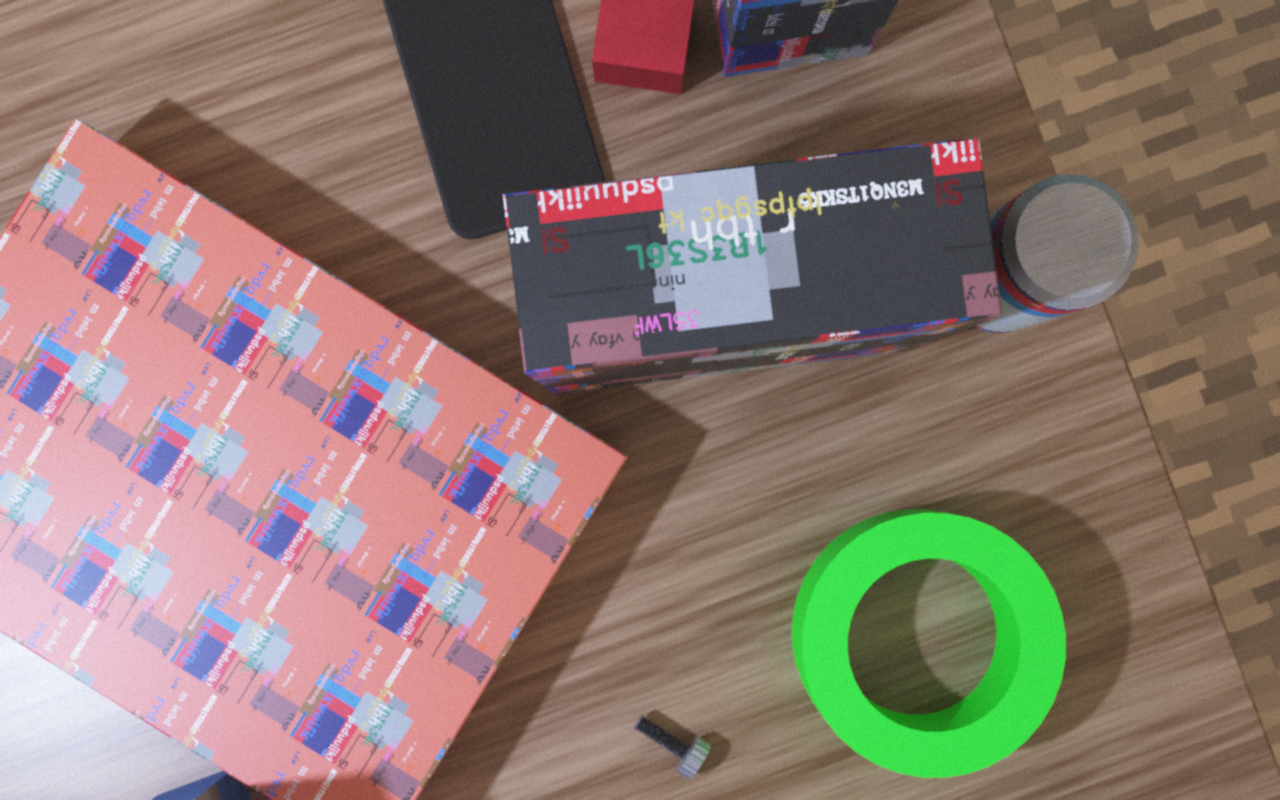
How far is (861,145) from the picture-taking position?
76.9 cm

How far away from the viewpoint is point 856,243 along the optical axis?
567 millimetres

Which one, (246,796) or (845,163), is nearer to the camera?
(845,163)

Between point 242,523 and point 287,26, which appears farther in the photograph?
point 287,26

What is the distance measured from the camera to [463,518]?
2.319ft

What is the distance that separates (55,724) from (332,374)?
0.219 metres

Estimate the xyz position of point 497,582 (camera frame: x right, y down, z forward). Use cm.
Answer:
(-6.2, 7.9, 70.6)

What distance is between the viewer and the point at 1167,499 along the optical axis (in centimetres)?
76.4

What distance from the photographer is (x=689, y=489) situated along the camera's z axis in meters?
0.764

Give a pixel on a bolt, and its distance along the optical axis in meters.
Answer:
(676, 746), 0.748 meters

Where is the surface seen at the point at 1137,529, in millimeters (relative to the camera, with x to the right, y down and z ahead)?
(233, 61, 763)

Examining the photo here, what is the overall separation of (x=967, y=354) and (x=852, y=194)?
22.0cm

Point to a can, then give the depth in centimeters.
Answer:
(1060,250), 63.3 centimeters

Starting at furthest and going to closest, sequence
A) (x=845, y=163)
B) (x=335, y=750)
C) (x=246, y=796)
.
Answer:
(x=246, y=796), (x=335, y=750), (x=845, y=163)

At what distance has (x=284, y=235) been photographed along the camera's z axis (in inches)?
30.21

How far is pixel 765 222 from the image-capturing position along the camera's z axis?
0.567m

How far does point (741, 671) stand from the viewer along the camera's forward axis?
761 mm

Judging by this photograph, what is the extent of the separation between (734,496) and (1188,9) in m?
1.172

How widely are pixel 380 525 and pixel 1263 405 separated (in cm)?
124.5
